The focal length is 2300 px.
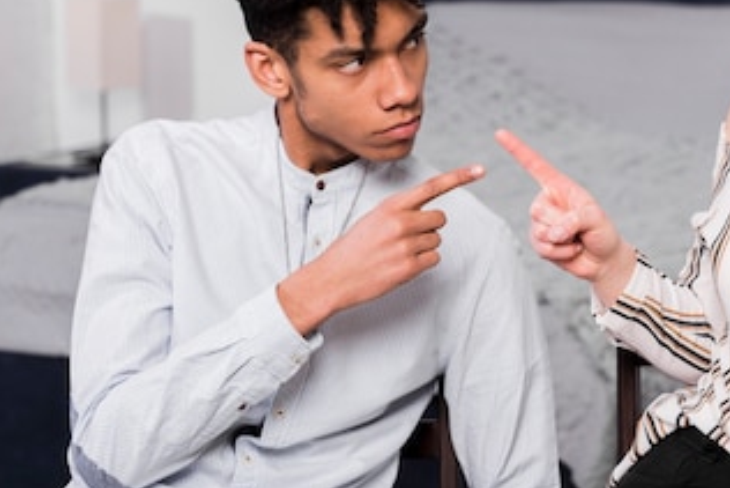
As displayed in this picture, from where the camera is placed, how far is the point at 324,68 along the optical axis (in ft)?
6.61

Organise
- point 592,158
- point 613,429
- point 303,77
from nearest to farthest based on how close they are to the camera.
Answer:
point 303,77 < point 613,429 < point 592,158

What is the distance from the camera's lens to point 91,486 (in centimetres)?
207

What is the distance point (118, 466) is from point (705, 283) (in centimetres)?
58

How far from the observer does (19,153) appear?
6.14 m

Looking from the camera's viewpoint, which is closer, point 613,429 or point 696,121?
point 613,429

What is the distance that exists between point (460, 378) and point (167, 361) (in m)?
0.29

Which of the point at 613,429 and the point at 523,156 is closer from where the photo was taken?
the point at 523,156

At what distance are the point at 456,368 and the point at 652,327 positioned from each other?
20 centimetres

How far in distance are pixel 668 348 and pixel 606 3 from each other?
3041 mm

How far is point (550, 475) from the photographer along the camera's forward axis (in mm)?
2107

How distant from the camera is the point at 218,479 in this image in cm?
208

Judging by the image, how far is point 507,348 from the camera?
2100 millimetres

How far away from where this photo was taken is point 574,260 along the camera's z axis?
213 centimetres

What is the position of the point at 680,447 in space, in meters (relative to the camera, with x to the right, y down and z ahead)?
(0.29, 0.19, 2.14)

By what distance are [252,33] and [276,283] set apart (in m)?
0.23

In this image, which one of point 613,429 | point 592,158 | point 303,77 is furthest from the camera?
point 592,158

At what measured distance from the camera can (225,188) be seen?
2121mm

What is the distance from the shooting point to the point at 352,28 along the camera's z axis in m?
2.00

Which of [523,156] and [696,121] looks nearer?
[523,156]

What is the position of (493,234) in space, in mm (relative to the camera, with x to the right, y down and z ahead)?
(119, -9, 2126)

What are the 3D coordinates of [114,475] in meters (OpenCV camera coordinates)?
(-0.22, 0.20, 2.03)

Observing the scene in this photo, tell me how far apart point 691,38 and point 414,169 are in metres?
2.76
